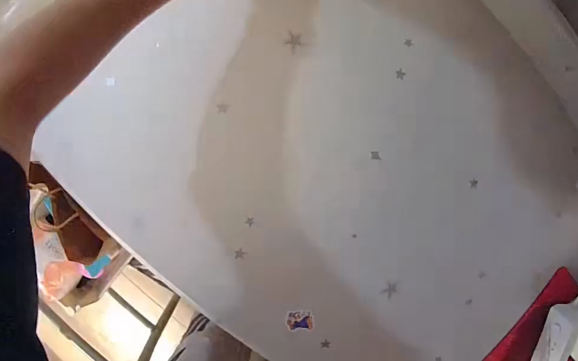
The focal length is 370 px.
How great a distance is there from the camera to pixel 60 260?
58.4 cm

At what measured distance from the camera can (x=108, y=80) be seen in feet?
1.35

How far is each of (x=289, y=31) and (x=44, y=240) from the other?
1.925 feet

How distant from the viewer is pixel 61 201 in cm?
44.4

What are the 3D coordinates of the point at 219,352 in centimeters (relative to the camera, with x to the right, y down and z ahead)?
(-16.4, 41.6, 80.5)

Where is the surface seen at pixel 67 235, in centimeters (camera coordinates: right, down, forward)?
(-32.0, 8.5, 45.8)

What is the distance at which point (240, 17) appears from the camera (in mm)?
409

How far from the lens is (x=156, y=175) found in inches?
17.10

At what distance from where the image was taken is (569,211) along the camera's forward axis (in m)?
0.48

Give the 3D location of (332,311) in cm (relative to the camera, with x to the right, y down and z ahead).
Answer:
(5.9, 17.4, 46.4)

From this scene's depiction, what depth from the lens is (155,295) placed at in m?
1.23

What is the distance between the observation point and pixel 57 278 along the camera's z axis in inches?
22.65

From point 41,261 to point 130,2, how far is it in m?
0.56

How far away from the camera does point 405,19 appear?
41.9cm
